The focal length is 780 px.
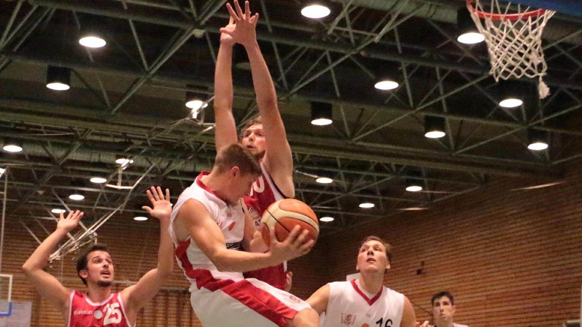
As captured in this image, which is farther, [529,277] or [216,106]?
[529,277]

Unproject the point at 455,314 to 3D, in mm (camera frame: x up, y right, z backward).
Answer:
(-4084, 4447, -21156)

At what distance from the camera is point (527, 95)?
54.6 ft

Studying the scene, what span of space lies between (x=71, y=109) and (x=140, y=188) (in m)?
7.05

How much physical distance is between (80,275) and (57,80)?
7.37 meters

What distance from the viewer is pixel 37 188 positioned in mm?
21219

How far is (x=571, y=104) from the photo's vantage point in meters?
16.8

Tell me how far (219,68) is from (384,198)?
59.2 feet

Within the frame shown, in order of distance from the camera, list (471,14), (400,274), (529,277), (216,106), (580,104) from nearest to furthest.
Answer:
(216,106), (471,14), (580,104), (529,277), (400,274)

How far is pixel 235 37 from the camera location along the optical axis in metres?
5.41

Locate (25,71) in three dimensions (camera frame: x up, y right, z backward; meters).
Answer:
(1.80, -5.17, -15.25)

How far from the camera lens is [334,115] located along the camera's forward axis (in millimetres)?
17766

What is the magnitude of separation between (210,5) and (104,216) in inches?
484

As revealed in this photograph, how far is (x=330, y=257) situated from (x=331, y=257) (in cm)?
8

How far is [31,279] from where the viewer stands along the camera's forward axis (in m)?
6.78

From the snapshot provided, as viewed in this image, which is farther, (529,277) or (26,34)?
(529,277)

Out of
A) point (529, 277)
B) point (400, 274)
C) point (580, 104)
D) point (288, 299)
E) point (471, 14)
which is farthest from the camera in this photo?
point (400, 274)

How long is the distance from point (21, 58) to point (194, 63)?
337 centimetres

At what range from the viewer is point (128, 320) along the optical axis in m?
6.91

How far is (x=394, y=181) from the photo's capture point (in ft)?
73.4

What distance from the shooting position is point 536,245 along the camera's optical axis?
18766 millimetres

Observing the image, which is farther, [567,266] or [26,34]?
[567,266]

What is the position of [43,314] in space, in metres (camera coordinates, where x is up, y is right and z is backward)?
(-4.56, -7.44, -23.62)
